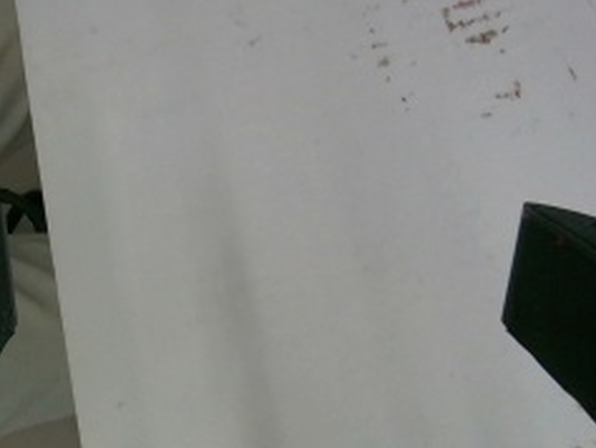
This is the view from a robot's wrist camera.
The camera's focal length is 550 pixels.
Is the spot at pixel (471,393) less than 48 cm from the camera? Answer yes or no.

yes

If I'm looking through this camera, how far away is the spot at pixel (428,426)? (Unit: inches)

~10.0 in

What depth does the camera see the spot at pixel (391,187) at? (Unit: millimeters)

~276 mm

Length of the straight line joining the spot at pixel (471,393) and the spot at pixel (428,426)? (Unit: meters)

~0.024 m

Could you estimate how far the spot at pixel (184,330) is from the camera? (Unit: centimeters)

~24.9 cm

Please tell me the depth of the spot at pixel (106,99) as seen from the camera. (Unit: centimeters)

~27.0 cm

